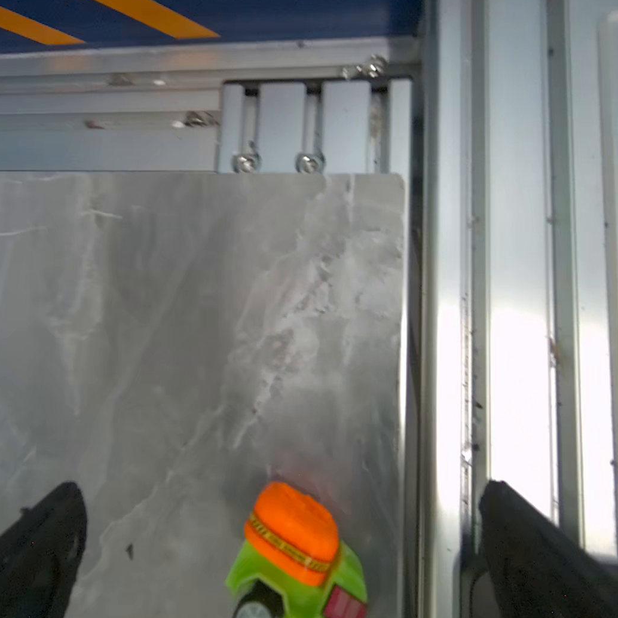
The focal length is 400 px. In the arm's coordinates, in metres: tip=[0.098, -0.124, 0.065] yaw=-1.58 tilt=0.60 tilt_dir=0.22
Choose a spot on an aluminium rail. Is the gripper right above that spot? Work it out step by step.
Aluminium rail: pixel (522, 361)
Going straight down, the gripper lands at: (301, 434)
Error right in the image: about 0.081 m
Error up in the image: about 0.026 m
Image right, in the arm's axes = (cos(yaw), sin(yaw)) = (cos(-1.58), sin(-1.58)) = (-0.009, -1.000)
Image up, in the arm's axes = (-sin(yaw), cos(yaw)) = (1.000, -0.009)
Move = error right * image right + error up * image up = 0.081 * (-0.009, -1.000) + 0.026 * (1.000, -0.009) = (0.025, -0.081) m
Target = tip + move = (0.098, -0.124) + (0.025, -0.081) = (0.123, -0.205) m
Distance to move = sqrt(0.025^2 + (-0.081)^2) = 0.085 m
Lined up (within 0.02 m)? 0.085 >= 0.02, so no
